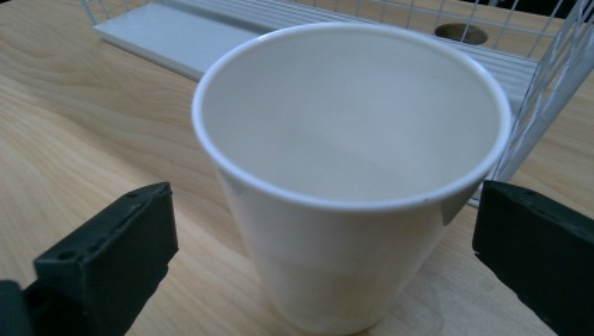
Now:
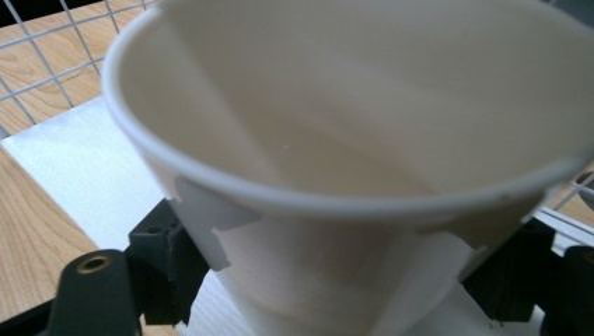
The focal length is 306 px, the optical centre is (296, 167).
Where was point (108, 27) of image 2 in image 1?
out of view
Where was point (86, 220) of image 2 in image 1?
[151, 48]
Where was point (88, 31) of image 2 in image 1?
out of view
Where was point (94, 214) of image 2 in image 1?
[155, 46]
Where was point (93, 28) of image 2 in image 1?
out of view
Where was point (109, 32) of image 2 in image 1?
out of view
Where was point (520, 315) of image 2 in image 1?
on the gripper
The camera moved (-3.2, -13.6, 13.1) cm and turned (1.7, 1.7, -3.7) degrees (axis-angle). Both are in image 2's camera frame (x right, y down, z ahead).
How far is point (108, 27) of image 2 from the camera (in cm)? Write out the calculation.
Match in image 1: out of view, so can't triangulate
Depth by eye ≈ 33.6 cm
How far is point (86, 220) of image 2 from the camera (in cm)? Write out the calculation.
Match in image 1: (151, 48)
Lens distortion: small
Without the rotation = (151, 48) rotated by (-1.7, -1.7, 3.7) degrees = (149, 47)
Disparity in y = 47 − 220 = -173 px
Pixels from centre = 47 − 167 = -120 px
Depth = (focal length × move down − pixels from centre × move ahead) / disparity = (306 × (-13.6) − (-120) × 13.1) / (-173) = (-4161.6 − (-1572)) / (-173) = -2589.6 / (-173) = 15.0 cm
